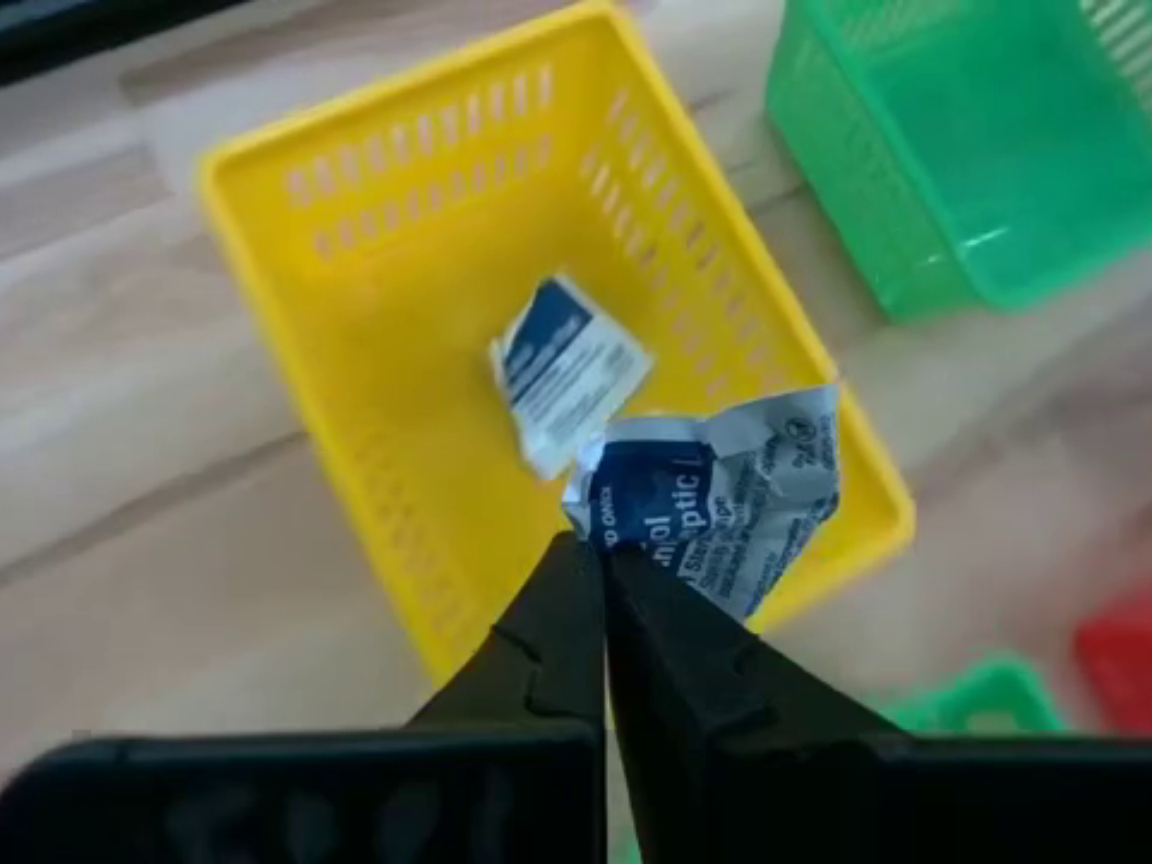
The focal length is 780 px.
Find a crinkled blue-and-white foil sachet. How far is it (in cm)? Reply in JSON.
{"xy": [718, 500], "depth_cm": 10.9}
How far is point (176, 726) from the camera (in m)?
0.21
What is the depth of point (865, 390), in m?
0.25
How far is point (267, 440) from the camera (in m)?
0.22
